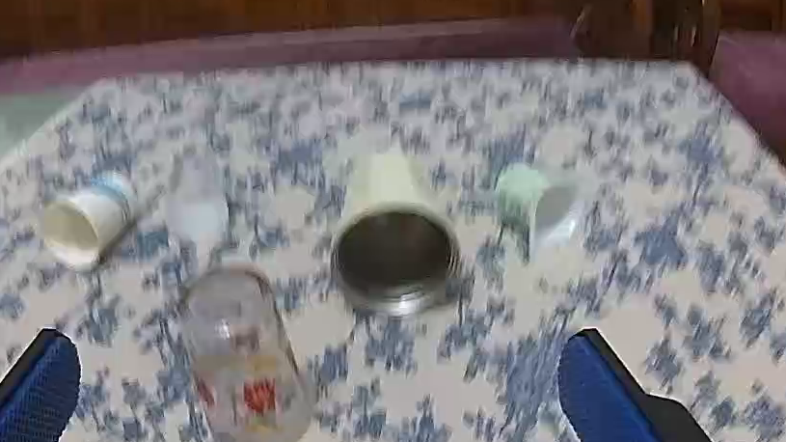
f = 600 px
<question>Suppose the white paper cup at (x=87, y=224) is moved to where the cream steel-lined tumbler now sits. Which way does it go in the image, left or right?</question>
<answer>right</answer>
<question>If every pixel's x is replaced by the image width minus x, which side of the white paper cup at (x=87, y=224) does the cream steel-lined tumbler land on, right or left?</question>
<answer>left</answer>
